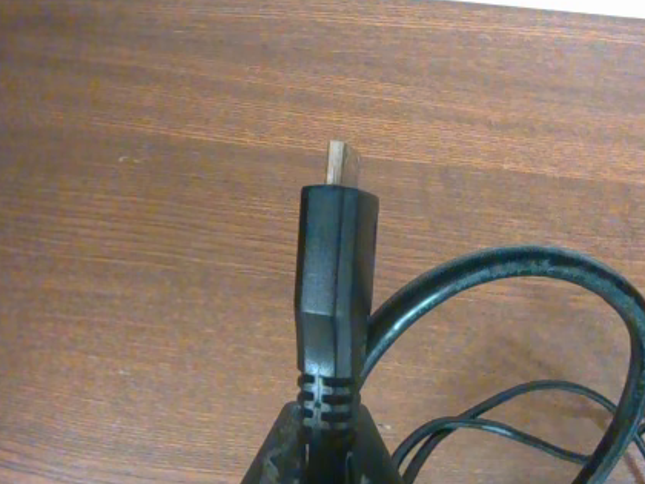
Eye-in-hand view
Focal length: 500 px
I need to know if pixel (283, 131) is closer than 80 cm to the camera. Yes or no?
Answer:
Yes
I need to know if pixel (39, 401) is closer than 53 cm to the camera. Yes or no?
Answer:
Yes
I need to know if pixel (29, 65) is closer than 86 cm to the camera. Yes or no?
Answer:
Yes
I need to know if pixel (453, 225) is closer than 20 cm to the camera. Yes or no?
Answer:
No
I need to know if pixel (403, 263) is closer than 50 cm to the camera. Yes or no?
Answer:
Yes
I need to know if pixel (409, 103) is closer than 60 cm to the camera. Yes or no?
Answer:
Yes
